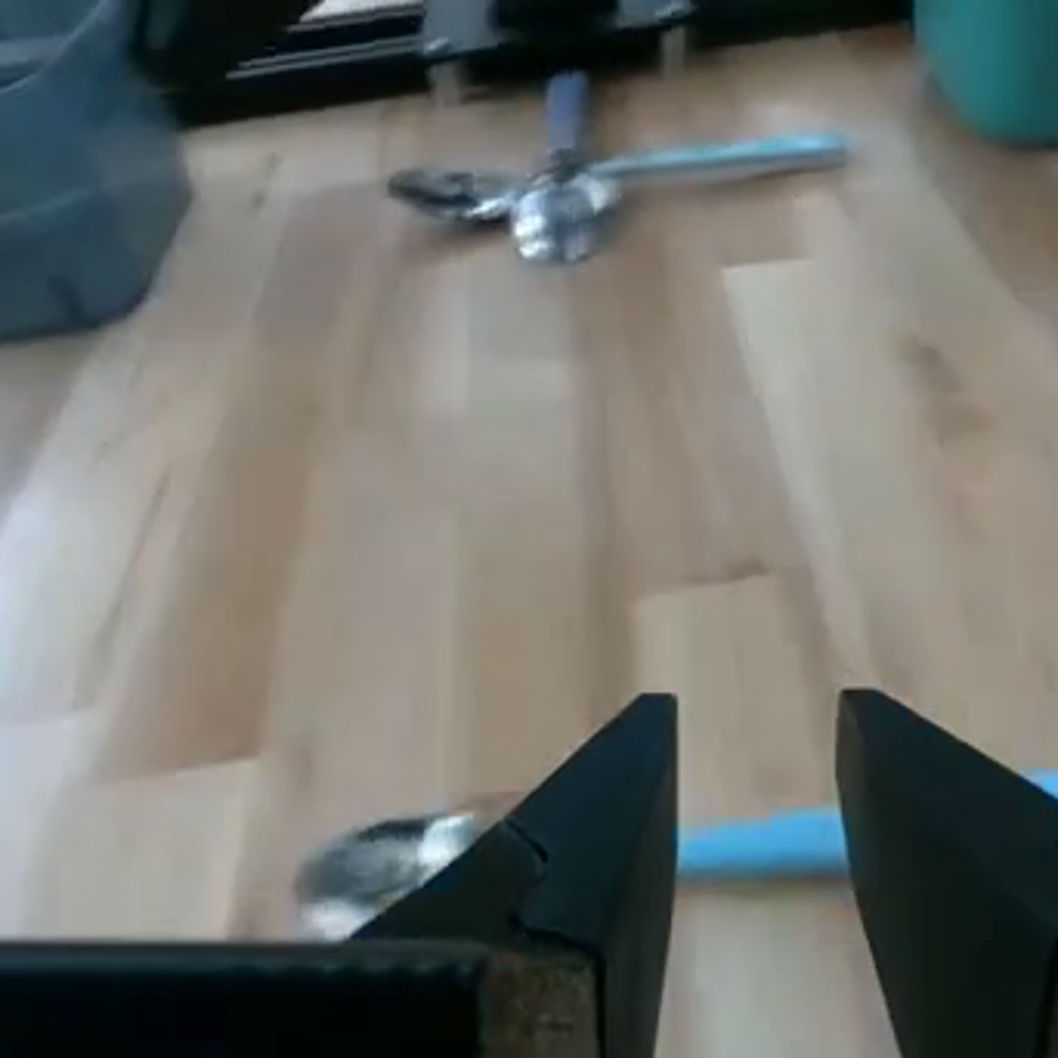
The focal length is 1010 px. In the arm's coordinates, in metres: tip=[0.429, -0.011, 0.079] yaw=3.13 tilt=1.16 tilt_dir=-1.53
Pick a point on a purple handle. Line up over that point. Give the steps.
Purple handle: at (570, 81)
Where the gripper would land: (797, 1055)
Offset right in the picture ≈ -0.067 m
Offset up in the picture ≈ 0.416 m
Picture right, in the arm's axes = (cos(yaw), sin(yaw)) = (cos(3.13), sin(3.13)) = (-1.000, 0.012)
Picture up, in the arm's axes = (-sin(yaw), cos(yaw)) = (-0.012, -1.000)
Move = offset right * picture right + offset up * picture up = -0.067 * (-1.000, 0.012) + 0.416 * (-0.012, -1.000) = (0.062, -0.417) m
Target = tip + move = (0.429, -0.011) + (0.062, -0.417) = (0.491, -0.428) m
Length of the move = sqrt(0.062^2 + (-0.417)^2) = 0.422 m
Lined up to begin with (within 0.02 m)? 0.422 >= 0.02, so no
